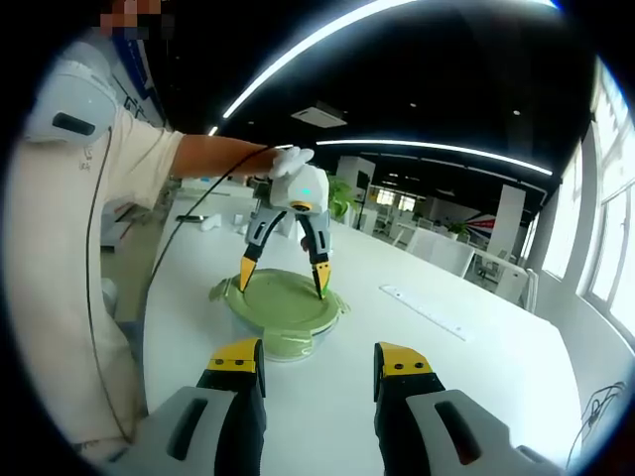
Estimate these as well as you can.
The range from the camera to the spot at (352, 155) is 5.716 meters.
The estimated distance from the spot at (316, 232) to the spot at (352, 155) is 6.054 meters.
In this image, the spot at (316, 232) is behind the spot at (304, 211) by roughly 0.046 meters.
A straight line from the spot at (368, 162) to the spot at (275, 186) would be 5.888 meters long.
The spot at (275, 186) appears at a camera distance of 0.252 meters.
